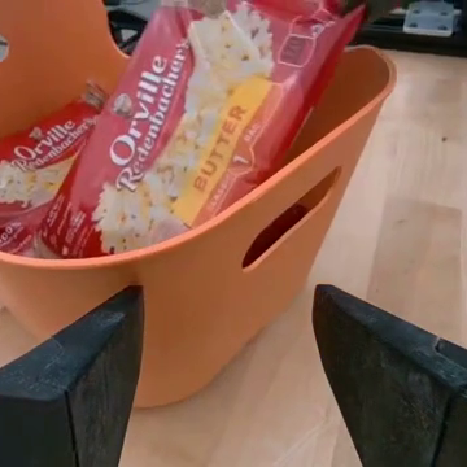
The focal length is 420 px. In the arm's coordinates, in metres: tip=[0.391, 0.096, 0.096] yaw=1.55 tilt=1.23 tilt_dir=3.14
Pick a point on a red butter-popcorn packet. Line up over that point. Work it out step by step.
Red butter-popcorn packet: at (245, 44)
Spot straight below the gripper: below the image
Error right in the image: about 0.011 m
Error up in the image: about 0.095 m
Image right, in the arm's axes = (cos(yaw), sin(yaw)) = (cos(1.55), sin(1.55)) = (0.021, 1.000)
Image up, in the arm's axes = (-sin(yaw), cos(yaw)) = (-1.000, 0.021)
Move = error right * image right + error up * image up = 0.011 * (0.021, 1.000) + 0.095 * (-1.000, 0.021) = (-0.095, 0.013) m
Goal = tip + move = (0.391, 0.096) + (-0.095, 0.013) = (0.296, 0.109) m
Distance to move = sqrt((-0.095)^2 + 0.013^2) = 0.096 m
Already lined up (within 0.02 m)? 0.096 >= 0.02, so no
